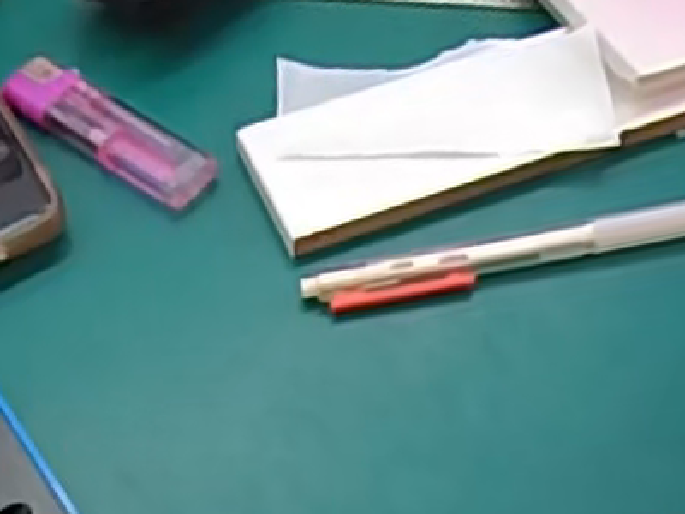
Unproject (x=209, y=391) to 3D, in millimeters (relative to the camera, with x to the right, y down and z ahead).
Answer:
(-38, 38, 368)

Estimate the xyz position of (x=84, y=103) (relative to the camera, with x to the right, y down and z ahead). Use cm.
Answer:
(-8.6, -5.1, 42.8)

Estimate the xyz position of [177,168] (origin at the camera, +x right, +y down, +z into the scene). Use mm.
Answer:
(-53, -28, 410)

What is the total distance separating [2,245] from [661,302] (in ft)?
0.639

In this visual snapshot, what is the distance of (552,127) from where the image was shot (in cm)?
41.5

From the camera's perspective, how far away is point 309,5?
0.475 m

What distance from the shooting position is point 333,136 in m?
0.414

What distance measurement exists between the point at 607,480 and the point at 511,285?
0.066 metres

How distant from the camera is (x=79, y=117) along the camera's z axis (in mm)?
424

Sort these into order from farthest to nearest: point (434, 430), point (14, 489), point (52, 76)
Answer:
1. point (52, 76)
2. point (434, 430)
3. point (14, 489)

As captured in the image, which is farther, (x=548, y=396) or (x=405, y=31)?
(x=405, y=31)

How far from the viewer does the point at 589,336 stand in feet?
1.254

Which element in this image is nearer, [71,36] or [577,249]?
[577,249]

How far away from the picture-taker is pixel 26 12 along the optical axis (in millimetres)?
474

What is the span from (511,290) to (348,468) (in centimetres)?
7.5

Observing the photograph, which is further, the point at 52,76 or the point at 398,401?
the point at 52,76

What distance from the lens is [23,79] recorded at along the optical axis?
43.2 centimetres

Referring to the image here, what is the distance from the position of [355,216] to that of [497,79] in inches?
2.65

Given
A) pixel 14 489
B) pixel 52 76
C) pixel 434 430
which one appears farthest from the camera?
pixel 52 76

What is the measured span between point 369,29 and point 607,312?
0.139 meters

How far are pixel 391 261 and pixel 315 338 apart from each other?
3.2cm

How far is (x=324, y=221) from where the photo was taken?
1.301ft

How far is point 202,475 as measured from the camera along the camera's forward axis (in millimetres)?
352
